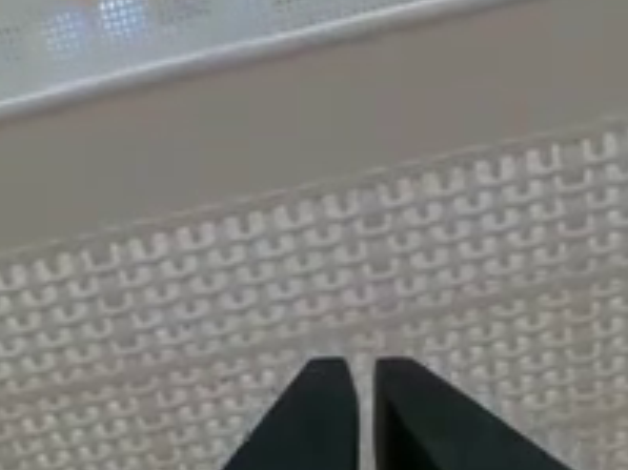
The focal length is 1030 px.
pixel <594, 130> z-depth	15.6 cm.
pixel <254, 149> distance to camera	15.3 cm.
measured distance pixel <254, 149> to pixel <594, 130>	5.1 cm.
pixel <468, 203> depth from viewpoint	16.0 cm.
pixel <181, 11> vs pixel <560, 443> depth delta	24.0 cm.
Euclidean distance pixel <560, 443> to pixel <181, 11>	29.0 cm.
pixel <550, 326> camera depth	17.1 cm.
